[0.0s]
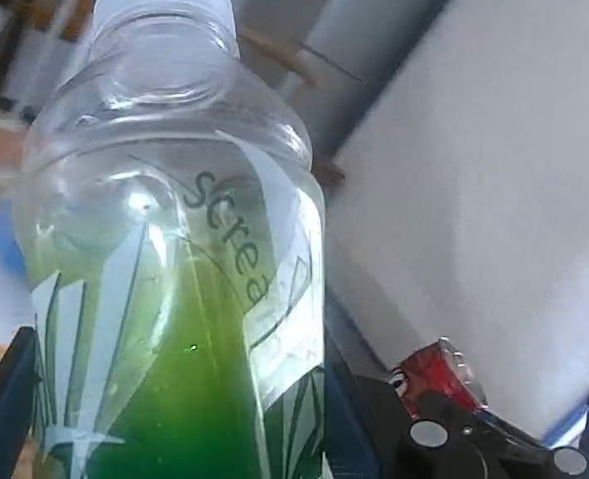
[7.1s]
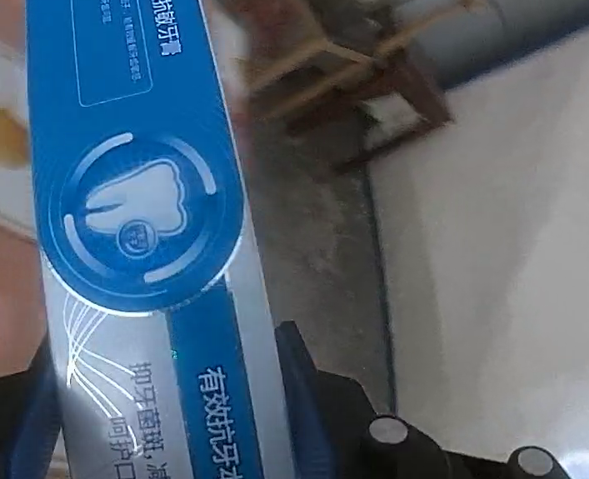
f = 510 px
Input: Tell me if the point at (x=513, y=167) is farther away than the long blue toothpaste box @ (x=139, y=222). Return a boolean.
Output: True
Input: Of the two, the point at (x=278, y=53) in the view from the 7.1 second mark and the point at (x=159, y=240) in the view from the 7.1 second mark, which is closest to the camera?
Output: The point at (x=159, y=240) in the view from the 7.1 second mark.
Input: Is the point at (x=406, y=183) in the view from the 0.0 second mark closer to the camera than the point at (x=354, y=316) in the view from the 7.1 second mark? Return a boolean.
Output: False
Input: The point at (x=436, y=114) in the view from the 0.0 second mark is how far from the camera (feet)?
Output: Approximately 6.4 ft.
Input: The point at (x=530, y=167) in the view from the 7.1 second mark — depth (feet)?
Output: Approximately 5.0 ft.
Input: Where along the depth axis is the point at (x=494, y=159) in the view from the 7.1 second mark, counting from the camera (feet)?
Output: Approximately 5.3 ft.
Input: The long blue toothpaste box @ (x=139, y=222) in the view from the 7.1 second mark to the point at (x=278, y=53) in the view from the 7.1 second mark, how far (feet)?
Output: Approximately 4.9 ft.
